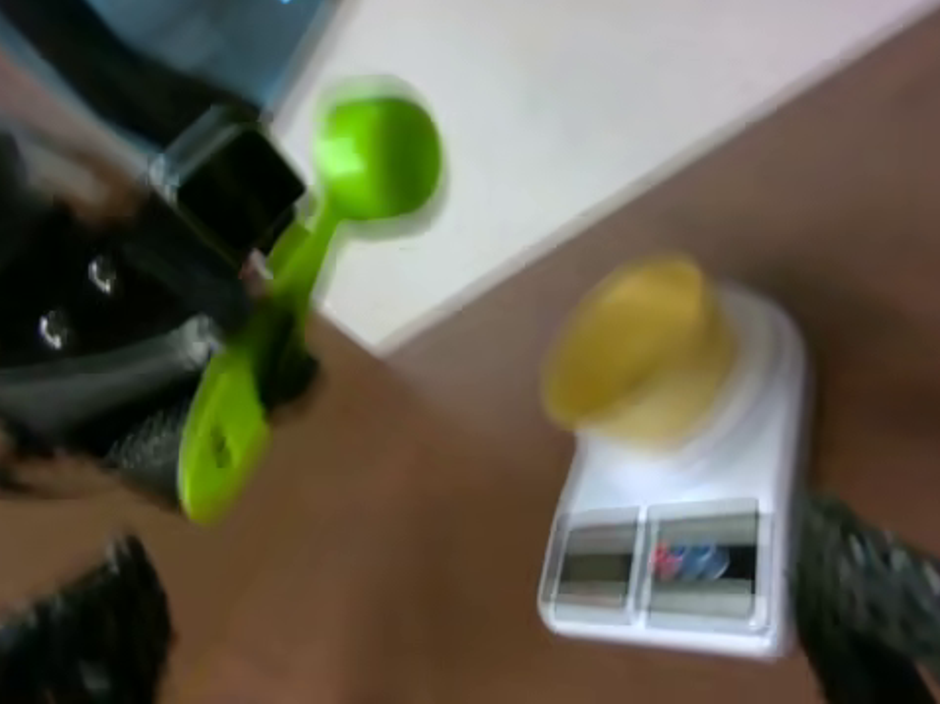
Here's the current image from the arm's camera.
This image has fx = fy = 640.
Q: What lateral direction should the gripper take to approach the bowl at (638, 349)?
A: right
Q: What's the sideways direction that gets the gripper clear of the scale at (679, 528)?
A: left
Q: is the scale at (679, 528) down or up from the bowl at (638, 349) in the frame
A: down
